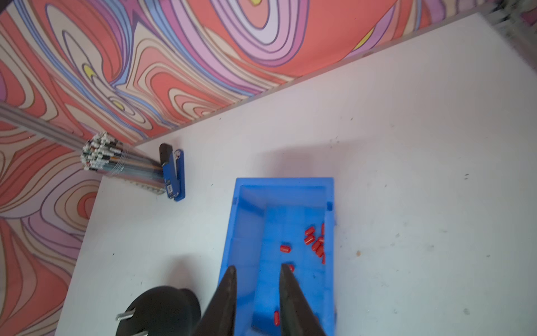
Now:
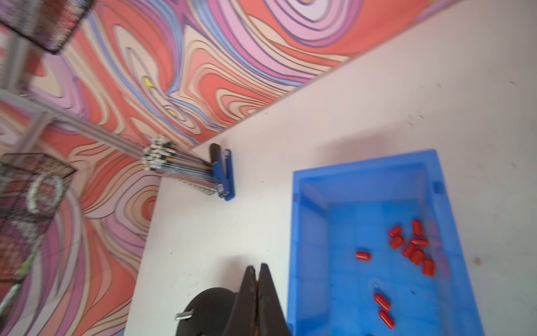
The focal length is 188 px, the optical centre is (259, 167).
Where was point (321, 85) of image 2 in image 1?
[269, 100]
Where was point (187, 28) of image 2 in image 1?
[138, 25]
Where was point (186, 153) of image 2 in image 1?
[134, 153]
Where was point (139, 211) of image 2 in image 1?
[73, 209]
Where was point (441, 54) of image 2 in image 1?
[356, 93]
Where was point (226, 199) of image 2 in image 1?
[176, 200]
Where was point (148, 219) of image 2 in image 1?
[85, 217]
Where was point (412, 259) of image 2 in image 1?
[317, 252]
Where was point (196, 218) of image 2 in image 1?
[143, 217]
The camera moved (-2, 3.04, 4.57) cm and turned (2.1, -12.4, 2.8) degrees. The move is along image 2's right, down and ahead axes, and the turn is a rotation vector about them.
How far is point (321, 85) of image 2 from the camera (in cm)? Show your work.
Match in image 1: (269, 100)
Lens distortion: small, but non-square pixels can throw off triangulation
Depth by eye ≈ 45.8 cm
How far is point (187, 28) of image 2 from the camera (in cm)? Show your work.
Match in image 1: (138, 25)
Lens distortion: small, but non-square pixels can throw off triangulation
Depth by eye ≈ 41.8 cm
